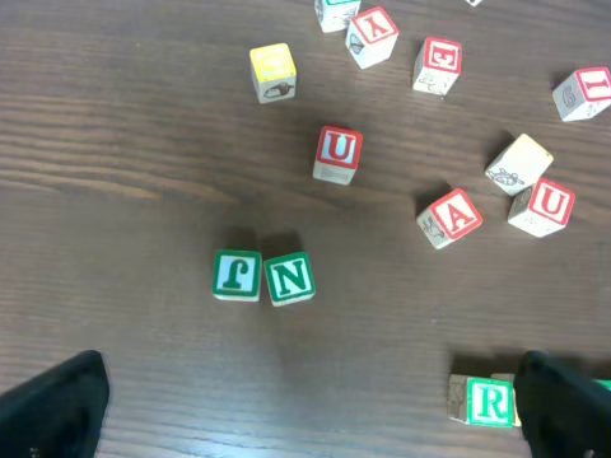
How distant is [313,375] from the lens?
28.6 centimetres

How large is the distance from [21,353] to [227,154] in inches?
7.82

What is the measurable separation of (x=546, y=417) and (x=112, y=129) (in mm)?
334

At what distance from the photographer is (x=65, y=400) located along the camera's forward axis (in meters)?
0.080

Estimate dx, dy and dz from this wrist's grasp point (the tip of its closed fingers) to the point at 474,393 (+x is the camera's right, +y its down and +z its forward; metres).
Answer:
(0.108, 0.071, 0.167)

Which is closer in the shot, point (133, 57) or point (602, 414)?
point (602, 414)

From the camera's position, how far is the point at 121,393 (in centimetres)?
27.5

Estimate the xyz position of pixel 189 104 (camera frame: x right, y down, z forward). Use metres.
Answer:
(-0.094, -0.100, 0.333)

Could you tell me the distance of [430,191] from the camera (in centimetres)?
32.8

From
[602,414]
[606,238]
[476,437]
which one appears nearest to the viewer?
[602,414]

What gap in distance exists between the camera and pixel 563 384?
7.7 cm

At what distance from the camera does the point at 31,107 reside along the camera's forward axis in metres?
0.323

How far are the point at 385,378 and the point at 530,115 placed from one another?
0.833 ft

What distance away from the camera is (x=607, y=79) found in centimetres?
33.1

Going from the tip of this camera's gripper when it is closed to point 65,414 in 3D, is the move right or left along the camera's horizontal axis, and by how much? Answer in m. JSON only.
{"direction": "left", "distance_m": 0.046}

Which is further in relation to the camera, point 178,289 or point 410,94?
point 410,94

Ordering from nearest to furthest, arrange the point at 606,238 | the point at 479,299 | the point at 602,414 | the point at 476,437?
the point at 602,414 → the point at 476,437 → the point at 479,299 → the point at 606,238

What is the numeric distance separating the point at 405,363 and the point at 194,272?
6.46 inches

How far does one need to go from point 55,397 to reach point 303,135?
0.922 feet

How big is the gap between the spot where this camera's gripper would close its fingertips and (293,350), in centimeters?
20.1

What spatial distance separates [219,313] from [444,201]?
17.8cm

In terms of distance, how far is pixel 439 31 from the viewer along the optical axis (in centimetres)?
37.0

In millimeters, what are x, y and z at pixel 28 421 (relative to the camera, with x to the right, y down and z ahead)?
(-47, 33, 70)

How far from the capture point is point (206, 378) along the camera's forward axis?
281 mm

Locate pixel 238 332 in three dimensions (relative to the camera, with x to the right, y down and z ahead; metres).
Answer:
(-0.047, 0.073, 0.290)

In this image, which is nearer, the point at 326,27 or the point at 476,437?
the point at 476,437

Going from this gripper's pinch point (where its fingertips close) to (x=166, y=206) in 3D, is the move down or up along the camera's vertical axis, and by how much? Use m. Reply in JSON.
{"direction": "up", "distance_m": 0.051}
